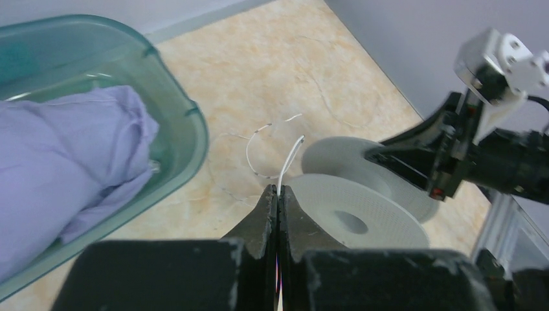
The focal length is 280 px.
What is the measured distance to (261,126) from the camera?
49.3 cm

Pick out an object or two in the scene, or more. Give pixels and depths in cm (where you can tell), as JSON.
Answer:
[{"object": "white cable", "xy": [292, 150]}, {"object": "teal bin", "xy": [187, 126], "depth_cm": 37.0}]

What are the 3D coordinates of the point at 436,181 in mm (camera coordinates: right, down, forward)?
(158, 26, 278)

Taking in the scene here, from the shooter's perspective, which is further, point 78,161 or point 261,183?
point 261,183

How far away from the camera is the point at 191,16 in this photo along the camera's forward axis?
51.6 cm

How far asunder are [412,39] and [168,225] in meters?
0.68

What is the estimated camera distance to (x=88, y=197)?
0.29 m

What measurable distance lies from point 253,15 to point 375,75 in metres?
0.32

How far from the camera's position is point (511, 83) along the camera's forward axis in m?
0.19

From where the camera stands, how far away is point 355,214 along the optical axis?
1.058 ft

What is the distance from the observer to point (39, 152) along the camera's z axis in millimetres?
266

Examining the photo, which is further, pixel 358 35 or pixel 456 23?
pixel 358 35

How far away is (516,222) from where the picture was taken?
2.295 ft

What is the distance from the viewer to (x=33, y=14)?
1.075ft

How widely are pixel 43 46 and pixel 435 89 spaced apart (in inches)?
30.57

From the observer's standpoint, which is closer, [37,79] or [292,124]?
[37,79]

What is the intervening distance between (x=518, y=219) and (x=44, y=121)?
3.184 ft

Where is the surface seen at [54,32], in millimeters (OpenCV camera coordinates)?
(-257, -141, 316)
